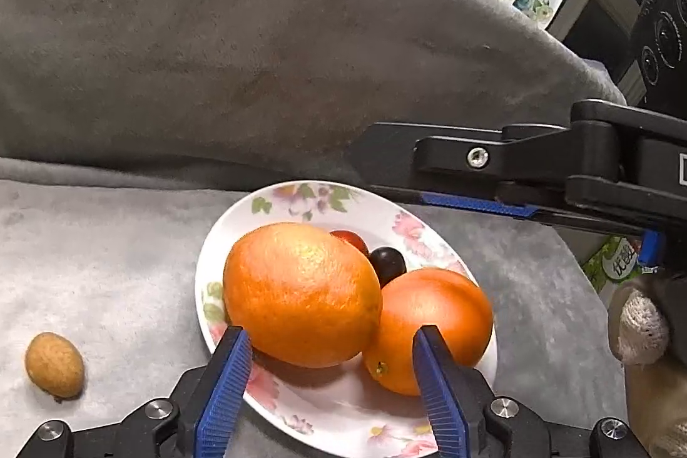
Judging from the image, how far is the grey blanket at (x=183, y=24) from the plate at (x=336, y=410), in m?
0.208 metres
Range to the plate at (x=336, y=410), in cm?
16.9 centimetres
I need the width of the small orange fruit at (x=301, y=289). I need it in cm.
6.7 centimetres
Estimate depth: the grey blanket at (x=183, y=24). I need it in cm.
16.6 centimetres
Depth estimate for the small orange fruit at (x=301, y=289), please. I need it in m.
0.138 metres
